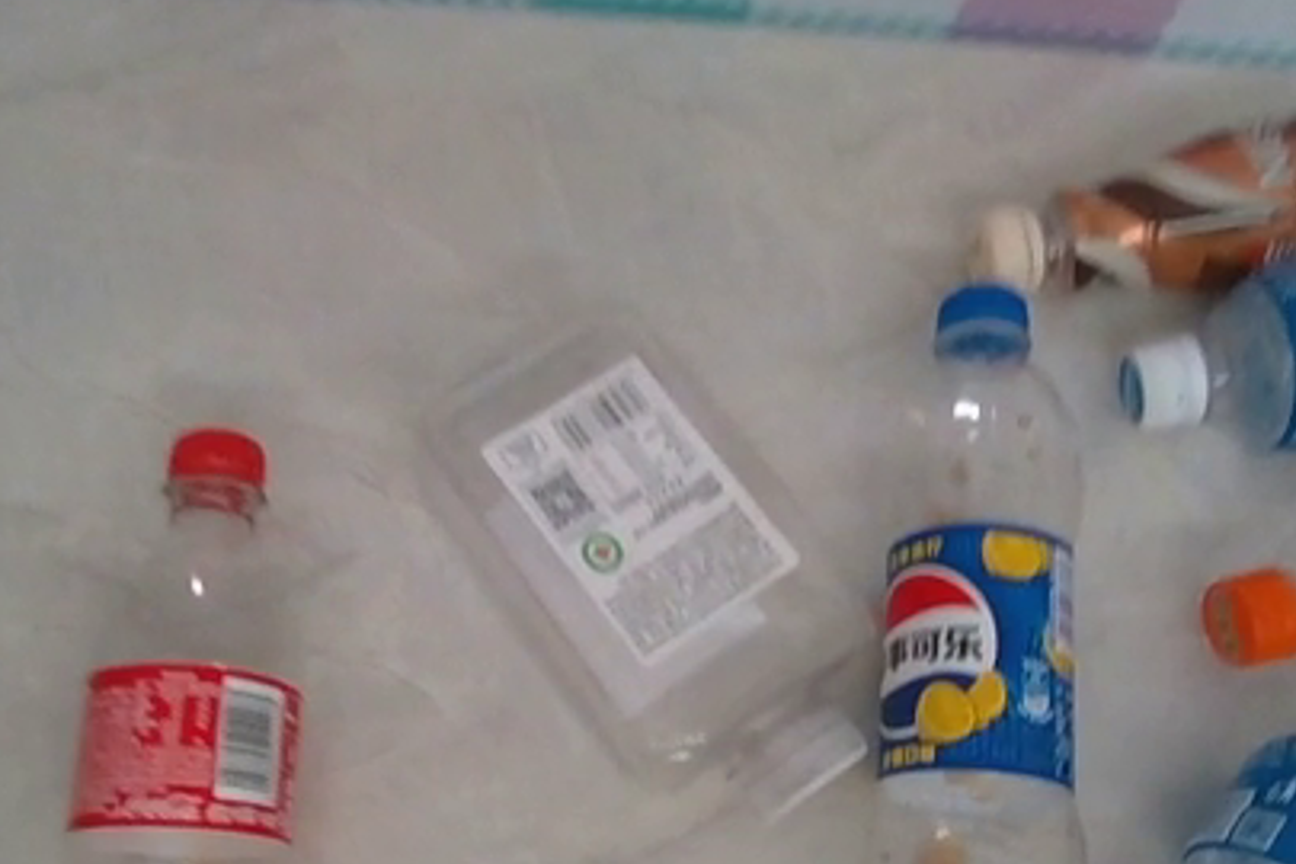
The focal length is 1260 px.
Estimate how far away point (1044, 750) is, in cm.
35.5
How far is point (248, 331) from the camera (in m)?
0.448
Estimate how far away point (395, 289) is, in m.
0.456
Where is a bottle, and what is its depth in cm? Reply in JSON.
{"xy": [980, 846], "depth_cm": 34.9}
